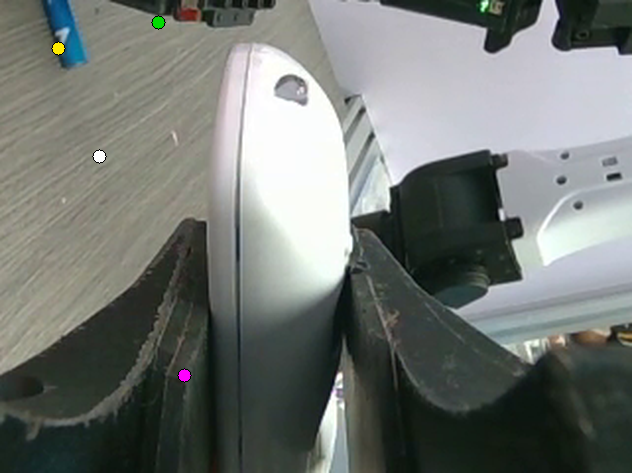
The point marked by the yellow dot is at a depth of 0.334 m.
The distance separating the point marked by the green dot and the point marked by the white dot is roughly 0.117 m.
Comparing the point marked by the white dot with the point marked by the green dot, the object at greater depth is the point marked by the green dot.
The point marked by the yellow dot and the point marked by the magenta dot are 0.285 m apart.
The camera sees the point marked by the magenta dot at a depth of 0.087 m.
